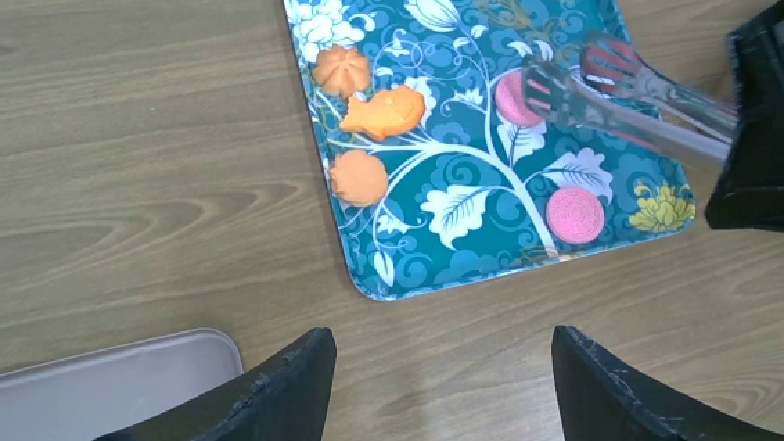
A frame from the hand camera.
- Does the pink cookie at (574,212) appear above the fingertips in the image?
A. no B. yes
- B
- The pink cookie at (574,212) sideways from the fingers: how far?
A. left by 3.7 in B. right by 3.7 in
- B
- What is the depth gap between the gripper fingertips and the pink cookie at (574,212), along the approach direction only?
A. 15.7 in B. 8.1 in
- B
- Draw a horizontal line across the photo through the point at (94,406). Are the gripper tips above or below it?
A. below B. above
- B
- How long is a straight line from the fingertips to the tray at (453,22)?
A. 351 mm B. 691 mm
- A
